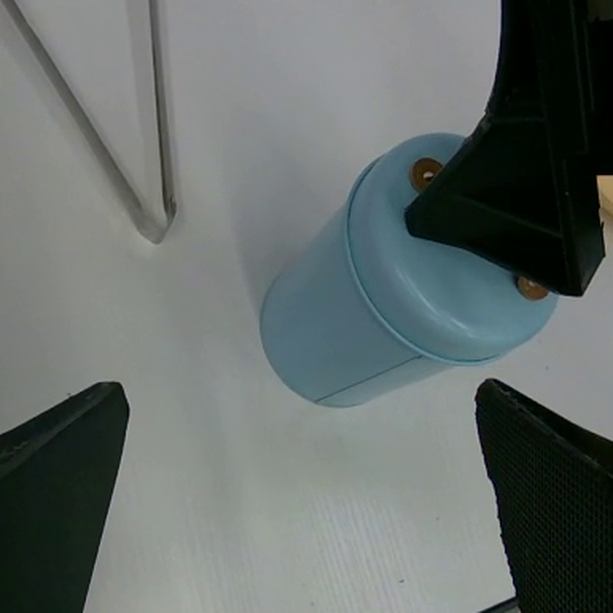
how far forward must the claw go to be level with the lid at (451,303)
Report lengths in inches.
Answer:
3.5
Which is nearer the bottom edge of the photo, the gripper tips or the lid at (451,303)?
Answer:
the gripper tips
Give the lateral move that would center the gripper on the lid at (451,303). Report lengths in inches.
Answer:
right by 2.5
